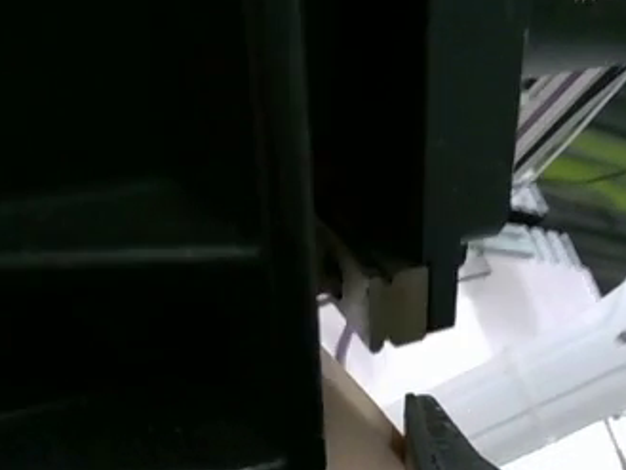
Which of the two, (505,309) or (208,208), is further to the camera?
(505,309)

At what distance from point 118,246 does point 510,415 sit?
33.3cm

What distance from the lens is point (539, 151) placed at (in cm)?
66.4

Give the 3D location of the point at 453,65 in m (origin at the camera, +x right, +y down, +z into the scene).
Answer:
(0.014, -0.016, 0.074)

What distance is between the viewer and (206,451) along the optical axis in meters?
0.073

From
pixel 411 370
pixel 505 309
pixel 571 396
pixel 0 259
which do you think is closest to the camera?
pixel 0 259

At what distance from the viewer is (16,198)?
6.4cm

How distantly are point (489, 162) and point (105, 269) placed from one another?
0.135 feet

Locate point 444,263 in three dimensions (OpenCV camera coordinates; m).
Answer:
(0.015, 0.003, 0.085)

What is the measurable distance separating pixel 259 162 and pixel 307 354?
0.067ft

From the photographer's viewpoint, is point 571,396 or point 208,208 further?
point 571,396

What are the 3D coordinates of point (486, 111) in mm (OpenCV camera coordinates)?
(18, -12, 77)

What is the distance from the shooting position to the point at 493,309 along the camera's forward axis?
2.612 feet

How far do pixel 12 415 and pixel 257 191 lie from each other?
0.108 feet

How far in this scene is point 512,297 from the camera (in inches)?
32.61

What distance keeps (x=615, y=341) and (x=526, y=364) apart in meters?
0.046

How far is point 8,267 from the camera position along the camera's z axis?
6.3cm

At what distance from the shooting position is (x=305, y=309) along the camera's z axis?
72 millimetres

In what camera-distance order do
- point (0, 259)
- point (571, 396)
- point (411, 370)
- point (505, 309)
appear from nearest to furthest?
point (0, 259), point (571, 396), point (411, 370), point (505, 309)

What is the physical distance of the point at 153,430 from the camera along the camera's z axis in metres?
0.074

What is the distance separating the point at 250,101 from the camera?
63 mm

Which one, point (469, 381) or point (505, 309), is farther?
point (505, 309)

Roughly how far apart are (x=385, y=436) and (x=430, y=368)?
1.900 ft
